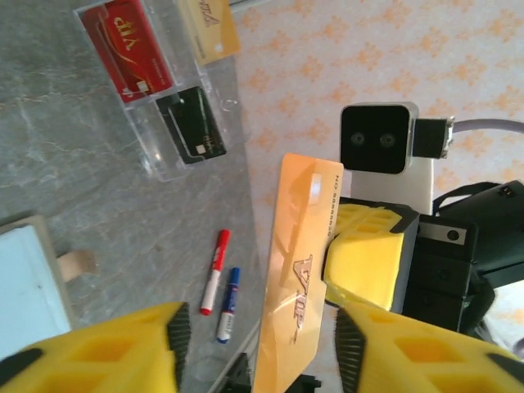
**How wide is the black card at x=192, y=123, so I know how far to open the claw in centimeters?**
5.6 centimeters.

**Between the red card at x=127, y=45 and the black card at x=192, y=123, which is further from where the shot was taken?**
The black card.

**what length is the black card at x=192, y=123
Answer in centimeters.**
8.7 centimeters.

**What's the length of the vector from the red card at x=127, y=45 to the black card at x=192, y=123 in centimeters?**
10.5 centimeters.

